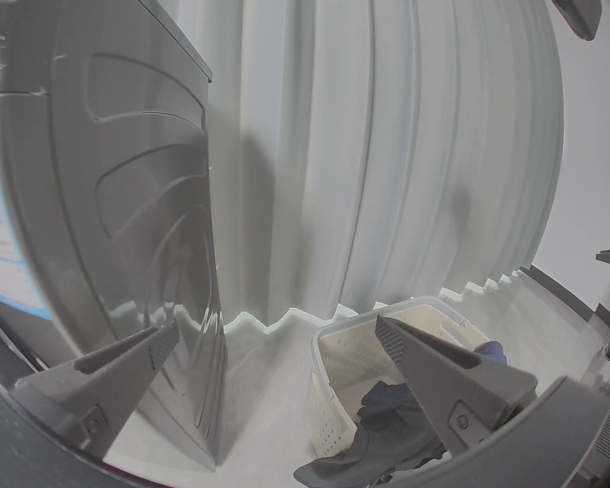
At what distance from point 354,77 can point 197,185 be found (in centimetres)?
52.5

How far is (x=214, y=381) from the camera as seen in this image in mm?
436

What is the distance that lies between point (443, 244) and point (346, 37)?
0.897 metres

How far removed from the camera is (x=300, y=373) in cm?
66.4

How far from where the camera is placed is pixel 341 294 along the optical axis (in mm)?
932

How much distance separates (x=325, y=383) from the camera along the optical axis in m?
0.315

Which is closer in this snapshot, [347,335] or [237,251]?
[347,335]

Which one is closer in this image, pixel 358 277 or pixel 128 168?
pixel 128 168

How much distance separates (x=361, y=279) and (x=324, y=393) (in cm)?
57.8

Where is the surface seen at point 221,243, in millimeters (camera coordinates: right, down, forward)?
(-259, 2, 623)

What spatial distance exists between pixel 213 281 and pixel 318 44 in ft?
2.452

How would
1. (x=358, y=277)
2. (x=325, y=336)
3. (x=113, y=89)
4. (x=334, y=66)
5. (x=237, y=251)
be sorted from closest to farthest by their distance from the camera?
(x=113, y=89) → (x=325, y=336) → (x=334, y=66) → (x=237, y=251) → (x=358, y=277)

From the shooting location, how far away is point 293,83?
0.466 meters

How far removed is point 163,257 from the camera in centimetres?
19.9

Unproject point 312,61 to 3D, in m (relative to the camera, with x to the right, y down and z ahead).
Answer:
(0.043, -0.543, 0.494)

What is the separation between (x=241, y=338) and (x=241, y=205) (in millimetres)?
507

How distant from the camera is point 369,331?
1.614ft

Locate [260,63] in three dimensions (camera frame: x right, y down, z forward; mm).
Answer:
(-106, -488, 434)

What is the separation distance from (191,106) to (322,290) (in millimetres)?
734

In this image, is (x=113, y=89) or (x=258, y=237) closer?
(x=113, y=89)

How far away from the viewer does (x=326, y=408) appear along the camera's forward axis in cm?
33.7

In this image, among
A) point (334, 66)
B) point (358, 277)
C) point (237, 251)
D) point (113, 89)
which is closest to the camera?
point (113, 89)

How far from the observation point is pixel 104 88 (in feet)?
0.240
